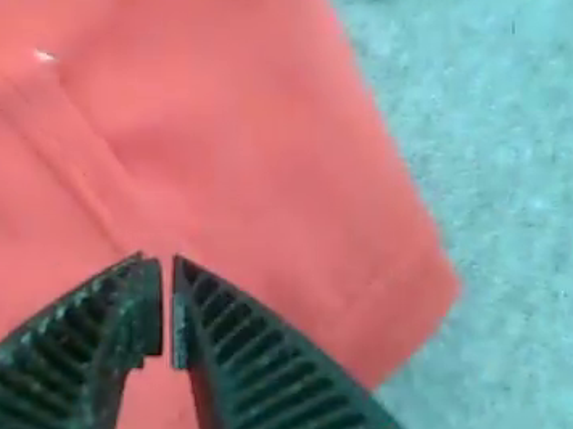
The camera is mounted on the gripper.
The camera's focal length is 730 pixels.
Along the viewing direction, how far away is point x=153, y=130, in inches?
7.7 inches.
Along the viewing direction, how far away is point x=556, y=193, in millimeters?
263 millimeters.
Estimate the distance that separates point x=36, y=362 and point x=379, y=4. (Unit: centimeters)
16.7 centimeters.
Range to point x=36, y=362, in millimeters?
99 millimeters.
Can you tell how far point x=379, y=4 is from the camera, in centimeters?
22.8 centimeters.
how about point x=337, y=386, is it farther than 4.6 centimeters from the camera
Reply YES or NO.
YES.
